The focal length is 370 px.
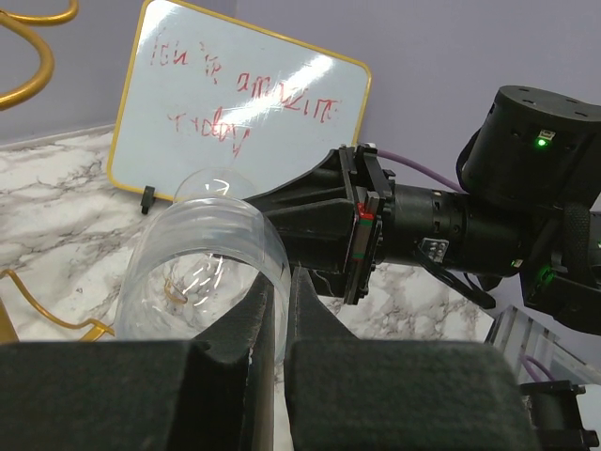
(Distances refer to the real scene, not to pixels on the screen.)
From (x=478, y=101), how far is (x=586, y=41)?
0.14m

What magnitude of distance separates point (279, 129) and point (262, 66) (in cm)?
9.5

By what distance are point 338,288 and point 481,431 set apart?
20.3cm

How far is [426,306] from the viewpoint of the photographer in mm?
586

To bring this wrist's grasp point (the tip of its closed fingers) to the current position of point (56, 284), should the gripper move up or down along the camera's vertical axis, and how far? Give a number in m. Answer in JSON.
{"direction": "down", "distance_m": 0.043}

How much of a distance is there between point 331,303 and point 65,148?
19.15 inches

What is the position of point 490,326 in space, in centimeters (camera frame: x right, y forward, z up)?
(30.8, 60.1, -15.8)

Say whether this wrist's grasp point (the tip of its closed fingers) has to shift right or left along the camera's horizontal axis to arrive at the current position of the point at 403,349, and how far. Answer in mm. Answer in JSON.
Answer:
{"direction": "right", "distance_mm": 16}

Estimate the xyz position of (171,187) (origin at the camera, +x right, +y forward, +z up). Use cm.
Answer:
(-19.5, 54.3, 6.3)

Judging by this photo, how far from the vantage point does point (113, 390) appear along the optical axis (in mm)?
31

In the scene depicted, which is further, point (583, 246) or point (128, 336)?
point (583, 246)

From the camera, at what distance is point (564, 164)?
0.643ft

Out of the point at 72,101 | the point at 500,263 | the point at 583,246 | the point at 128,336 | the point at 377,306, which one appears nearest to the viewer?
the point at 128,336

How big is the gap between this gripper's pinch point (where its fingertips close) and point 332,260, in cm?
7.6

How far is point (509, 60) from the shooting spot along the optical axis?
0.52 m

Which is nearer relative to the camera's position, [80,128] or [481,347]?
[481,347]

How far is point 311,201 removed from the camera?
0.743 ft

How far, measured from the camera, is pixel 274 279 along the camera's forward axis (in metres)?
0.13

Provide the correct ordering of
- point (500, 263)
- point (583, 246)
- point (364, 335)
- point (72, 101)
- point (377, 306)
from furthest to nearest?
point (72, 101) → point (377, 306) → point (364, 335) → point (500, 263) → point (583, 246)

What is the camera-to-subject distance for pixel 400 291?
1.944 feet

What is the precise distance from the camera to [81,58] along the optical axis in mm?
571

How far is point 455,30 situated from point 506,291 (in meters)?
0.43

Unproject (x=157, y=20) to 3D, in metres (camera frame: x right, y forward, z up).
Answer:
(-0.207, 0.516, 0.297)

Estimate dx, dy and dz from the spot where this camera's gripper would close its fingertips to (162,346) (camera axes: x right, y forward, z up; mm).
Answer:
(-7, -114, 8)

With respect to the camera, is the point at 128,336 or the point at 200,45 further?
the point at 200,45

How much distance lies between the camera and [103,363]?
0.108ft

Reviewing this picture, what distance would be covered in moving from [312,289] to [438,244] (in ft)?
0.47
